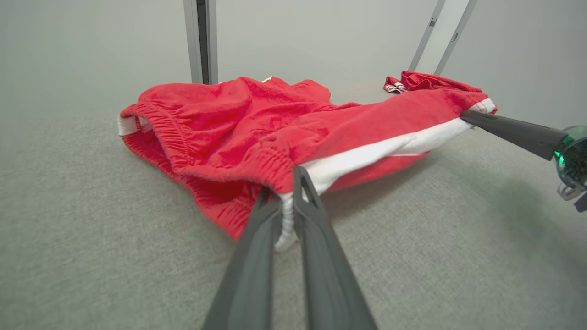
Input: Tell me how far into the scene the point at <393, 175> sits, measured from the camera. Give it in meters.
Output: 0.221 m.
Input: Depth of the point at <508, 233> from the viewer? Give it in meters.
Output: 0.192 m.
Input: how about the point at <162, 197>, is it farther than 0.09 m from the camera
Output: Yes.
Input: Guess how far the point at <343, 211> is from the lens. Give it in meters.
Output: 0.176 m.
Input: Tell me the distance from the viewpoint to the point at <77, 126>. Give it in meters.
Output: 0.228 m.
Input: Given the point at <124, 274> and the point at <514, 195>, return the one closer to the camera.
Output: The point at <124, 274>.
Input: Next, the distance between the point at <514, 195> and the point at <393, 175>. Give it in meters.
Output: 0.148 m.
